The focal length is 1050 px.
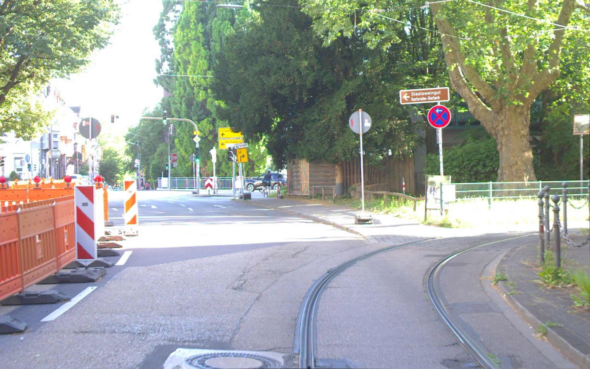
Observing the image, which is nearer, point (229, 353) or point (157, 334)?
point (229, 353)

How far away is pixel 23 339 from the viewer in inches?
380

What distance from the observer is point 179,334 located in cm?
991

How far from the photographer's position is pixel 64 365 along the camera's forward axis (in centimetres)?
832

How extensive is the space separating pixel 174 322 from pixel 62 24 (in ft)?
127

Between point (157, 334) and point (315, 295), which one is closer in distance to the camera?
point (157, 334)

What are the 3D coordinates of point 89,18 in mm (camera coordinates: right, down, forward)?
(-8773, -6957, 45489)

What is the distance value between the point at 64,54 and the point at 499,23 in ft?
63.8

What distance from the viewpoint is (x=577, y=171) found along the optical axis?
44956 millimetres

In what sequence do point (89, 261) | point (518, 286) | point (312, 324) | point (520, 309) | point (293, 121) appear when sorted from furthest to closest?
point (293, 121) > point (89, 261) > point (518, 286) > point (520, 309) > point (312, 324)

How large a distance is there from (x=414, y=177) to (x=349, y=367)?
37.8m

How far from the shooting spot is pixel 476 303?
12221mm

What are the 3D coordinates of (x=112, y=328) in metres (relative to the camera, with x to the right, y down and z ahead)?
(-1.75, 1.42, 10.20)

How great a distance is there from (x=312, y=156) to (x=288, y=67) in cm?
602

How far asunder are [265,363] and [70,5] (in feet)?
137

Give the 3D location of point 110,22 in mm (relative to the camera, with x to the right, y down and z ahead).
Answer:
(-8420, -7205, 48447)

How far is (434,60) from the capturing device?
157 feet

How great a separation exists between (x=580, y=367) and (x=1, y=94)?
4955 cm

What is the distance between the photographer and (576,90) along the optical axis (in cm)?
3869

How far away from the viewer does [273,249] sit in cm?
2003

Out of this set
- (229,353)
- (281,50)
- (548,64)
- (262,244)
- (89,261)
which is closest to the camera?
(229,353)

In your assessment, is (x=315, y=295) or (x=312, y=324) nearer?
(x=312, y=324)

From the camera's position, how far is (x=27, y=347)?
9.17 metres
